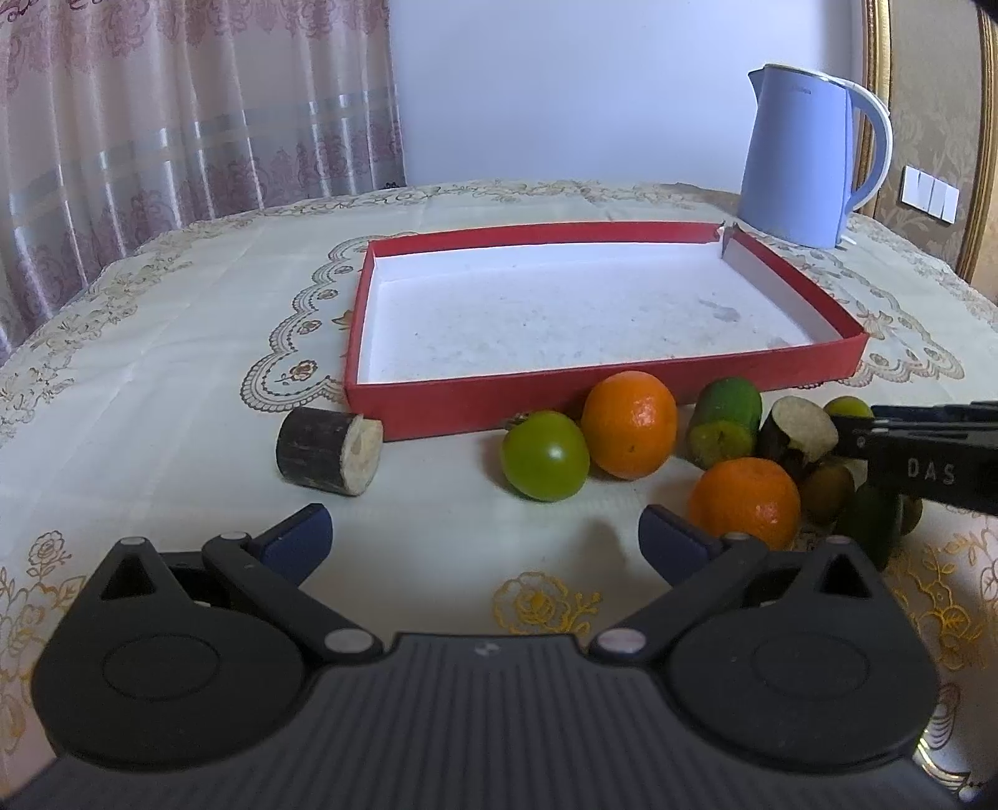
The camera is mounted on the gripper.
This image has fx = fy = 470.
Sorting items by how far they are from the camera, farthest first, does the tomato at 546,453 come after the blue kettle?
Yes
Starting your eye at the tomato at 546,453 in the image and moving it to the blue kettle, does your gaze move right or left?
Right
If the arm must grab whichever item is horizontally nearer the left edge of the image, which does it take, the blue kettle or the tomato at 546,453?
The tomato
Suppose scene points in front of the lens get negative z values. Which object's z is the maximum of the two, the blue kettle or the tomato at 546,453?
The tomato
